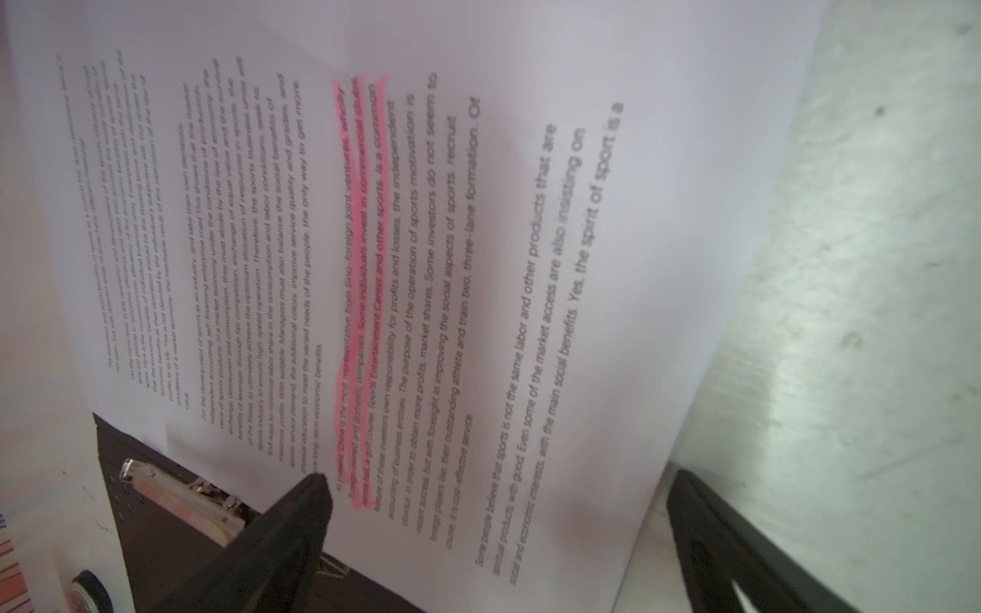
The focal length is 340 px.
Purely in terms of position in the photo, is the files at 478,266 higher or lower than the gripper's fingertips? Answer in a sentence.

In the photo, the files at 478,266 appears higher than the gripper's fingertips.

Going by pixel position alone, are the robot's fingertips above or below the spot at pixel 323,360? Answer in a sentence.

The robot's fingertips appear below the spot at pixel 323,360 in the photo.

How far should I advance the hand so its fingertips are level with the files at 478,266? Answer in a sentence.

Only counting the approach direction, the files at 478,266 is forward of the fingertip plane by 0.034 m.

